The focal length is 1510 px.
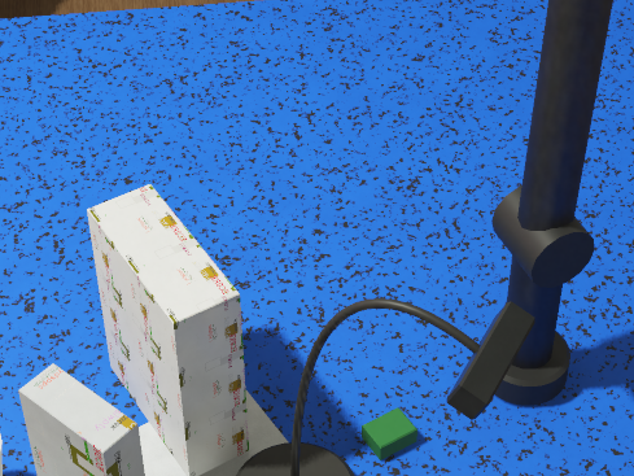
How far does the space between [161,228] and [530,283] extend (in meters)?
0.321

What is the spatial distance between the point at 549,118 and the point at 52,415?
44.7 centimetres

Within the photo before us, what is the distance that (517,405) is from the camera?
1.401 m

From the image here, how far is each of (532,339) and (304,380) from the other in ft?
0.857

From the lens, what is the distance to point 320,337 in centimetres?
114.9

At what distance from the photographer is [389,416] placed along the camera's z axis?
1.368 metres

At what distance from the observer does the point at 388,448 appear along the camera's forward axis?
4.431ft

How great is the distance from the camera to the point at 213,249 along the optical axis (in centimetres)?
154.8

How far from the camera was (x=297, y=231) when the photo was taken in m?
1.566

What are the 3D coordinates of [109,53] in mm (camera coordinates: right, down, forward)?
(-241, -215, 1778)

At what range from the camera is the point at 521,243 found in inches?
50.12

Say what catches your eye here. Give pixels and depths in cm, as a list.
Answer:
- box (88, 457): 116.7 cm
- block (389, 433): 135.4 cm

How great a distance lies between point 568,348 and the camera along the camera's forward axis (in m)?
1.409

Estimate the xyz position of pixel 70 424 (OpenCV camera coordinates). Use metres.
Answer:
(-0.187, 0.142, 1.162)
